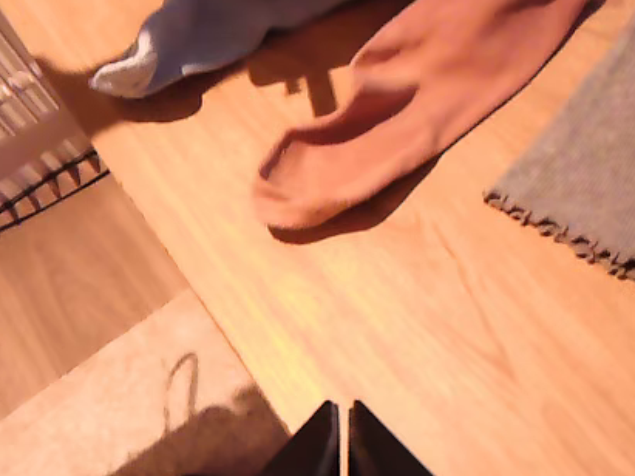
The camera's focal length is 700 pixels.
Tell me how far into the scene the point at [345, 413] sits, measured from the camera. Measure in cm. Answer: 30.4 centimetres
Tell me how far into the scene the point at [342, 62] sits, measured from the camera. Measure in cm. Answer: 41.8 centimetres
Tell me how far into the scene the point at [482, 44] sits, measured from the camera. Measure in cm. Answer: 38.0 centimetres
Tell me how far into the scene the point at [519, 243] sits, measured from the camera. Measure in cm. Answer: 34.2 centimetres
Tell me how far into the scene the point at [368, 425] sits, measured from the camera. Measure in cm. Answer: 11.6 centimetres
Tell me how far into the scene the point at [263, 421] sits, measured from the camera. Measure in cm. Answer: 107.3 centimetres
